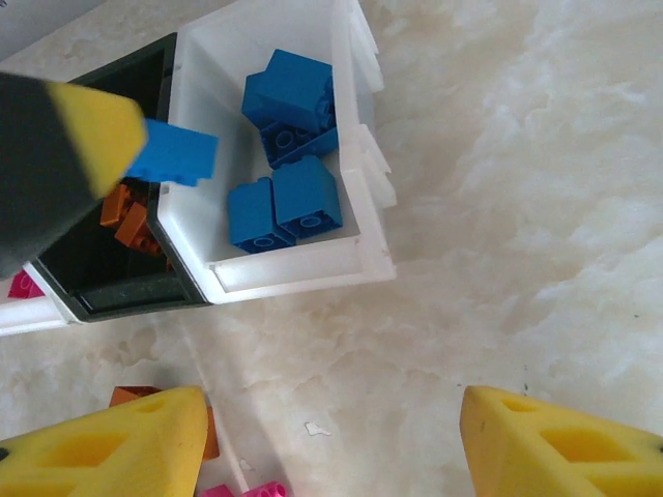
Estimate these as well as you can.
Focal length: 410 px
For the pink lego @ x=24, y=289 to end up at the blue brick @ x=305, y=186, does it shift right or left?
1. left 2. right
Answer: 2.
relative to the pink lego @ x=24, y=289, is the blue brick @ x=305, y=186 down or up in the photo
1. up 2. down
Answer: 1.
